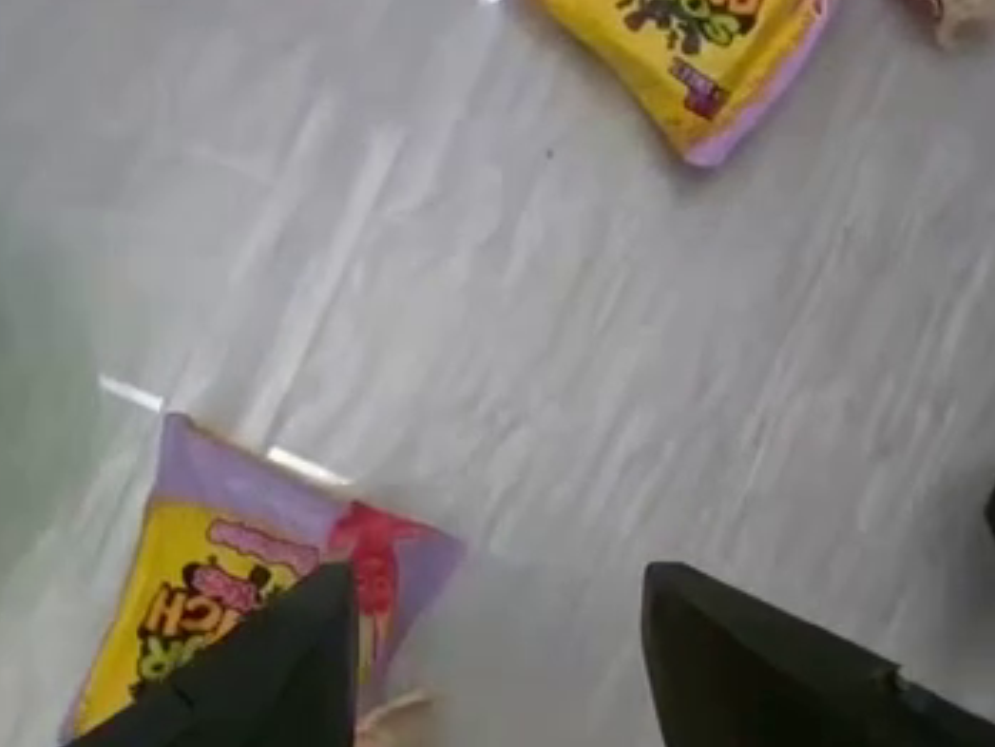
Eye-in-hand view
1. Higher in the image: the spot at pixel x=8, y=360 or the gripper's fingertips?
the spot at pixel x=8, y=360
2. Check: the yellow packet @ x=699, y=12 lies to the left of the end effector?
no
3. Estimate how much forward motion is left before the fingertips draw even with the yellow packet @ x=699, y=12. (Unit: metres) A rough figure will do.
0.15
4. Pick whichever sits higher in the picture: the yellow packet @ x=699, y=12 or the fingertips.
the yellow packet @ x=699, y=12
